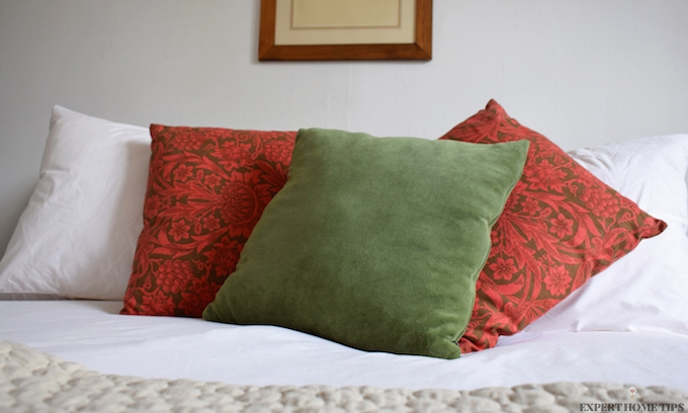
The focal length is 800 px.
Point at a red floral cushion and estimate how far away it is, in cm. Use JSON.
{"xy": [543, 232], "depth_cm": 150.3}
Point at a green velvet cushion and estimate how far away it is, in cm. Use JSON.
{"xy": [373, 241], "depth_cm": 137.8}
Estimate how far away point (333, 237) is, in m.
1.406
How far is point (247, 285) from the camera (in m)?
1.454
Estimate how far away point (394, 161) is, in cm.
148.7
